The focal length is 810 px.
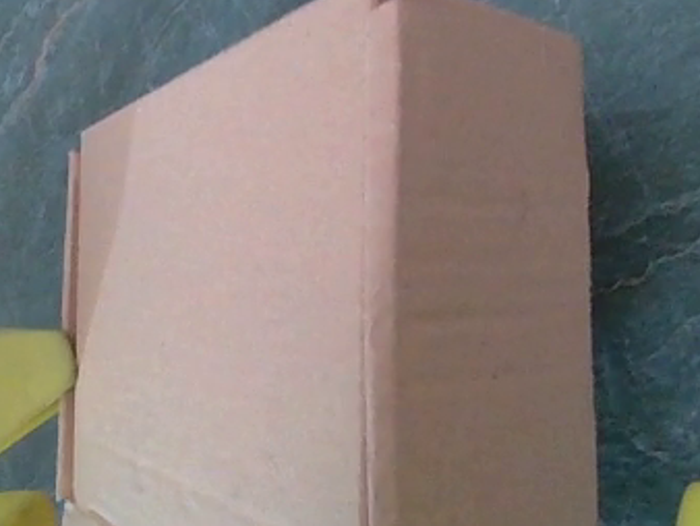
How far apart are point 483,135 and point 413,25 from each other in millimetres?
18

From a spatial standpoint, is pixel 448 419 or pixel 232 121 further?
pixel 232 121

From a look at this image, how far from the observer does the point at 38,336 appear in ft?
0.696

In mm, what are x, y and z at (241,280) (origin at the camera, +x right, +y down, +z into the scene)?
(-18, 3, 134)

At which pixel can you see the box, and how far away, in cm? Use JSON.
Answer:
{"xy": [251, 330], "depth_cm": 12.9}

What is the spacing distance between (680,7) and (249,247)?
95 millimetres

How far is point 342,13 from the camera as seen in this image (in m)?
0.110

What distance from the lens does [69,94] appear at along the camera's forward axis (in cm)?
31.7

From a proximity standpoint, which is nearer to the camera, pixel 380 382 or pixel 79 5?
pixel 380 382

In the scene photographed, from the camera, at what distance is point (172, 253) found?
16.1cm

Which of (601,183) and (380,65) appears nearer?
(380,65)

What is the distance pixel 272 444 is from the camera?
0.122 metres

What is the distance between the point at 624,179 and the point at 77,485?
15.2 cm

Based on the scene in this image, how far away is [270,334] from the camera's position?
4.89 inches

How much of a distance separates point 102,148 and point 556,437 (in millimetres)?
141

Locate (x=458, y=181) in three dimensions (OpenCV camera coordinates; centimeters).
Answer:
(1.4, -1.1, 10.6)

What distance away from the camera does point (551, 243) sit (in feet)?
0.379

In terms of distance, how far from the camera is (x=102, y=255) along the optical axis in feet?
0.661
